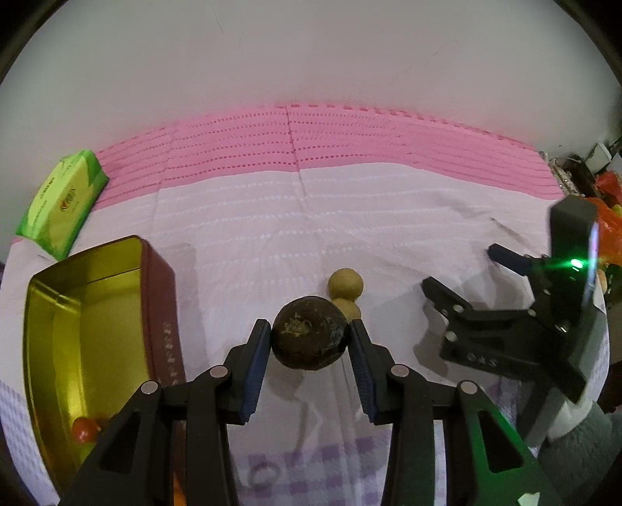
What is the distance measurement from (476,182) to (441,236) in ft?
0.482

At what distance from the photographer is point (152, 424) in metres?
0.046

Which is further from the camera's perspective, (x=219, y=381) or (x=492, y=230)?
(x=492, y=230)

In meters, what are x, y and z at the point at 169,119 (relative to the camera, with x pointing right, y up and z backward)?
(-0.209, 0.217, -0.265)

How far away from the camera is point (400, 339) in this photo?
17.0cm

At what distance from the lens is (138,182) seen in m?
0.224

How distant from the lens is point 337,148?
0.254m

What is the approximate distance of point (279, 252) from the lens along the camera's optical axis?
0.195m

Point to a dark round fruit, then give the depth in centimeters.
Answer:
[309,337], 10.9 centimeters

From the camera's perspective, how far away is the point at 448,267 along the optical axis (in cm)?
19.9

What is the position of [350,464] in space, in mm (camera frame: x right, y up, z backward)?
(29, -144, -126)

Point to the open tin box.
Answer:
(97,331)

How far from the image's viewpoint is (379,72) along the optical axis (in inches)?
10.06

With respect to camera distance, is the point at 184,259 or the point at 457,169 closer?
the point at 184,259

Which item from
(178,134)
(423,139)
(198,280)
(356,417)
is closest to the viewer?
(356,417)

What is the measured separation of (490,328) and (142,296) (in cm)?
22.7

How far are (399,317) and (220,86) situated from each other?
13.84 inches

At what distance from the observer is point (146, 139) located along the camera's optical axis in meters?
0.256

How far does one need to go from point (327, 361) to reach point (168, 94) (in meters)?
0.373
